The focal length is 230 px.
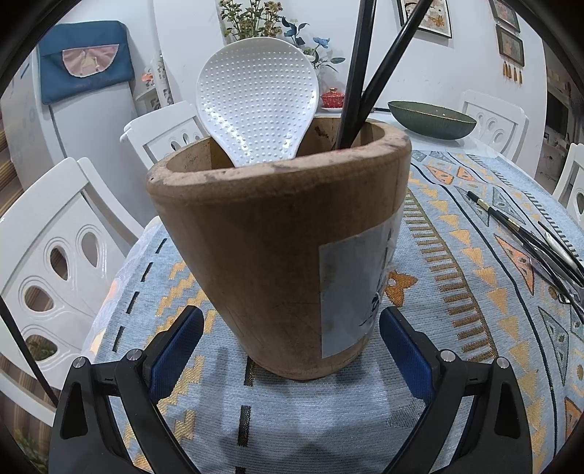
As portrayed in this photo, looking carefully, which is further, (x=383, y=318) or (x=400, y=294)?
(x=400, y=294)

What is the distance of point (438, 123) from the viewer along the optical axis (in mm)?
377

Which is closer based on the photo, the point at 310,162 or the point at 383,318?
the point at 310,162

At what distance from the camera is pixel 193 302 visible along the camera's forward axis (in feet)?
0.55

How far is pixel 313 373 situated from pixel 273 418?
37 millimetres

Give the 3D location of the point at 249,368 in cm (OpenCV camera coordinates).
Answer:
(-2.5, 7.8, 12.4)

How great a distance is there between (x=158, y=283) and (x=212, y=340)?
0.09 meters

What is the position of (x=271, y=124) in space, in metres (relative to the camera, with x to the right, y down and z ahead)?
(-0.008, -0.055, 0.092)

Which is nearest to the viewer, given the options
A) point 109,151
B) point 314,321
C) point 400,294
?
point 314,321

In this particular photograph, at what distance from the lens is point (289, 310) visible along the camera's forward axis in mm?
62

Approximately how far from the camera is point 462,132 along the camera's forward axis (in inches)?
14.74

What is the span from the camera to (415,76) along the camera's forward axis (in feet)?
2.11

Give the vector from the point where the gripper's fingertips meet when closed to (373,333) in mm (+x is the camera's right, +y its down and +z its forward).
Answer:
(55, 23, 0)

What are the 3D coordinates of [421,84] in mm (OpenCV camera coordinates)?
(573, -699, 664)

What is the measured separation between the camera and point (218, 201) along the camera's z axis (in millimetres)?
39

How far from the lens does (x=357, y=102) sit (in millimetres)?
69

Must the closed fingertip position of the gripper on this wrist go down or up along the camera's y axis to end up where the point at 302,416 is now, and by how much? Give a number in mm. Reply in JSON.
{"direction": "down", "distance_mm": 62}

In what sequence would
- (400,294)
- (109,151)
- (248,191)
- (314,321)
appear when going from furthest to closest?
1. (109,151)
2. (400,294)
3. (314,321)
4. (248,191)

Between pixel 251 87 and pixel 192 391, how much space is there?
0.18m

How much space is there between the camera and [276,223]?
42 mm

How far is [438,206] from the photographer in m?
0.22

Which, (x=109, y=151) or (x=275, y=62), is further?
(x=109, y=151)

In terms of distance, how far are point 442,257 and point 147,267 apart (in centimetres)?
28.6

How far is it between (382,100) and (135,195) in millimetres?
1161

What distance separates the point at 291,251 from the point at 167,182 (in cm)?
3.2

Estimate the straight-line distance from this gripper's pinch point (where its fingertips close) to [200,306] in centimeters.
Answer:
7.9

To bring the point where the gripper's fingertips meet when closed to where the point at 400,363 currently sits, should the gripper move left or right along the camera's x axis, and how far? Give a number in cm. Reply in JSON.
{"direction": "right", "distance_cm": 5.0}
